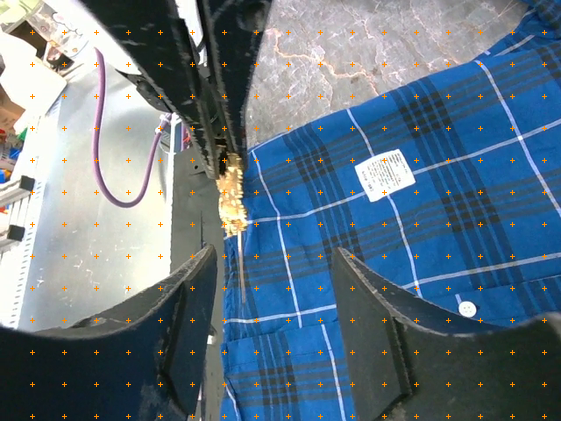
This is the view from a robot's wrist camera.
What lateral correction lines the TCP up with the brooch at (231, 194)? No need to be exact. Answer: 0.02 metres to the left
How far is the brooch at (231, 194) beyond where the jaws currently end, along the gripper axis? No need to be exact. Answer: ~0.02 metres
